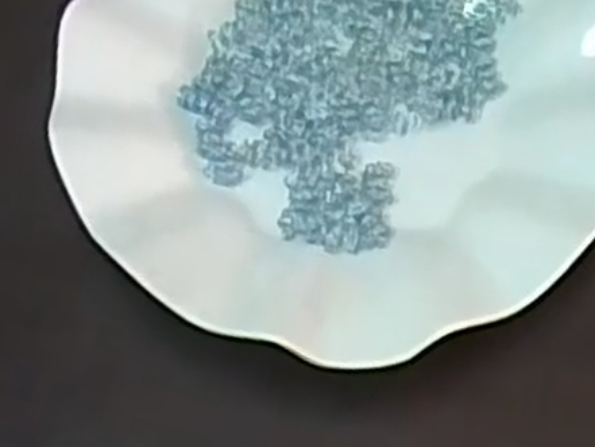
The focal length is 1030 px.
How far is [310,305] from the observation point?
307 millimetres

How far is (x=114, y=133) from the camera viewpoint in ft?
1.091

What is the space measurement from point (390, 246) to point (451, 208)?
0.078 ft

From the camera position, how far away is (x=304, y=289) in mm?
311

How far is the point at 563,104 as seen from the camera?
1.088ft

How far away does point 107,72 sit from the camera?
0.342 meters

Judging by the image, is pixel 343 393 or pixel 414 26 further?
pixel 414 26

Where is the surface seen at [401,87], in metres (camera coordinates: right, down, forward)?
(0.036, -0.046, 0.344)

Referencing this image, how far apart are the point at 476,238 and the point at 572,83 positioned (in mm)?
64

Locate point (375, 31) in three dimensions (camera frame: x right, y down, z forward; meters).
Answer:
(0.028, -0.067, 0.355)

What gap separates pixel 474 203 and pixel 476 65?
2.07 inches

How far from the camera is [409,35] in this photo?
0.353 meters

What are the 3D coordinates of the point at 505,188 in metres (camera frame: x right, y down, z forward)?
(0.067, -0.011, 0.323)

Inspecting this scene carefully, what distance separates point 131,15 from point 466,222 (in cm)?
13.4

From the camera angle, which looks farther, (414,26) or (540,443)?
(414,26)

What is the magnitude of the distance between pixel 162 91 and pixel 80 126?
0.100 ft

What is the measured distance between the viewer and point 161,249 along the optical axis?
31.4 centimetres

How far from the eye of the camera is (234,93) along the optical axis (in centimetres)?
34.7

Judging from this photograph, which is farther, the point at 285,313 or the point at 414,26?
the point at 414,26

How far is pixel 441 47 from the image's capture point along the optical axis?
0.349 meters
